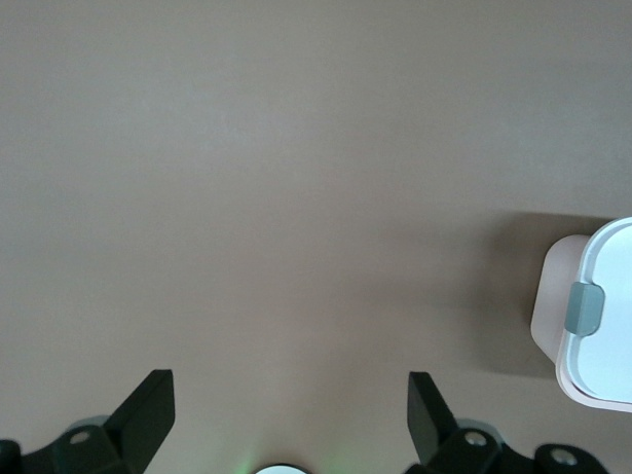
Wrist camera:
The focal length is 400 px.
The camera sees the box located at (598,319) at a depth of 48.6 cm.
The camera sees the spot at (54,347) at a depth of 70.3 cm.
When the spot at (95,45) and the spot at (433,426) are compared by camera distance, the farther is the spot at (95,45).
